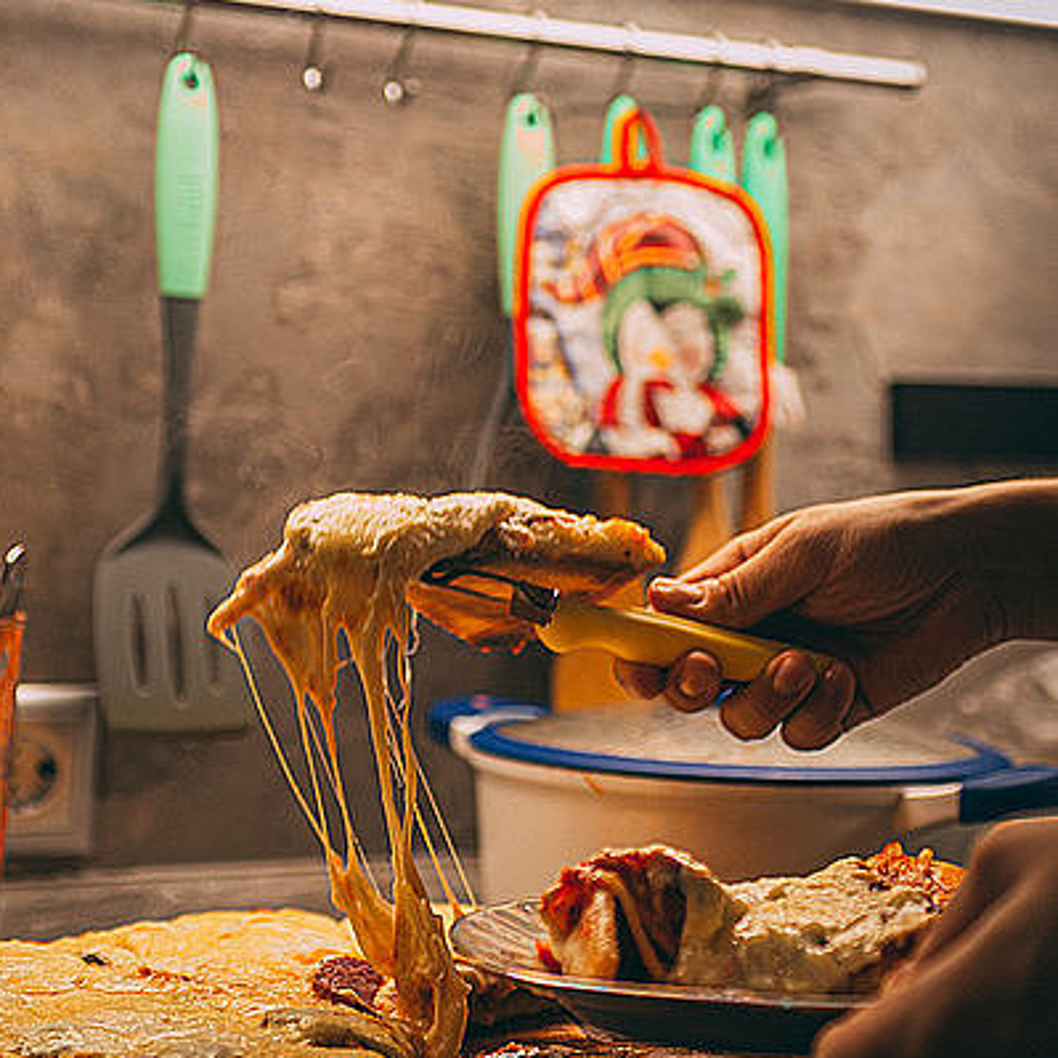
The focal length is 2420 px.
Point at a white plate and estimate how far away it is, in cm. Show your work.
Pixel: (643, 1000)
Edge pixels: (452, 937), (812, 1038)
Apparent span = √((812 - 452)² + (1038 - 937)²) = 374 px
Physical span ≈ 13.6 cm
Distance = focal length · physical span / apparent span = 2420 · 13.6 / 374 = 88.0 cm
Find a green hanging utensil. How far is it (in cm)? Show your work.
Pixel: (168, 536)
Edge pixels: (163, 727), (189, 54)
Apparent span = √((189 - 163)² + (727 - 54)²) = 674 px
Physical span ≈ 36.3 cm
Distance = focal length · physical span / apparent span = 2420 · 36.3 / 674 = 130.3 cm
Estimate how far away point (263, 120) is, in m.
1.373
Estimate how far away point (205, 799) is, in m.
1.373
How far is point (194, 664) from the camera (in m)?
1.303
